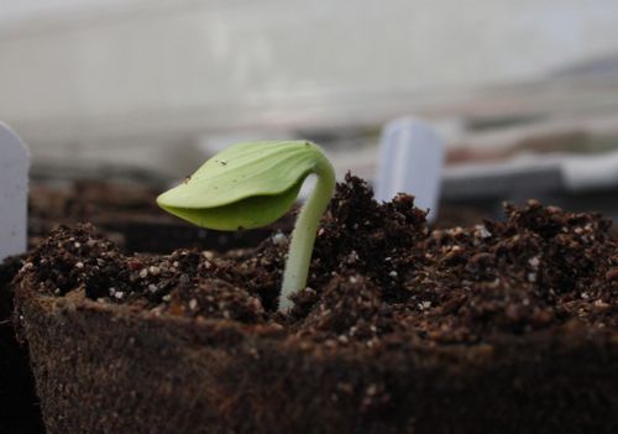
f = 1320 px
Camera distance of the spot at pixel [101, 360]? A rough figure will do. 19 centimetres
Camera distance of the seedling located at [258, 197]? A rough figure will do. 20 centimetres
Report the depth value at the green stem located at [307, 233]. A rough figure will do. 21 centimetres
